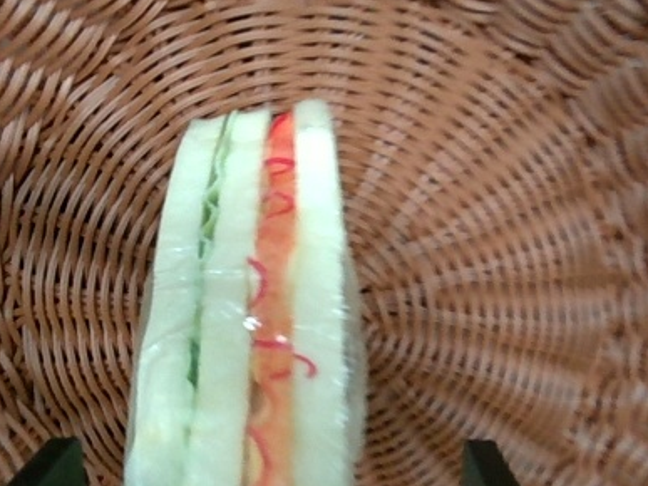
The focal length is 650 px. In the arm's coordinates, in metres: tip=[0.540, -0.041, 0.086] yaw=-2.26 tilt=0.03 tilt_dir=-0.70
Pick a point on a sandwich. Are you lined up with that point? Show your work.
Sandwich: pixel (246, 386)
Spot straight below the gripper: (277, 451)
Offset right in the image ~ -0.005 m
Offset up in the image ~ 0.022 m
Image right, in the arm's axes = (cos(yaw), sin(yaw)) = (cos(-2.26), sin(-2.26)) = (-0.636, -0.772)
Image up, in the arm's axes = (-sin(yaw), cos(yaw)) = (0.772, -0.636)
Move = offset right * image right + offset up * image up = -0.005 * (-0.636, -0.772) + 0.022 * (0.772, -0.636) = (0.020, -0.010) m
Target = tip + move = (0.540, -0.041) + (0.020, -0.010) = (0.560, -0.051) m
Distance to move = sqrt(0.020**2 + (-0.010)**2) = 0.022 m
Lined up (within 0.02 m)? 0.022 >= 0.02, so no
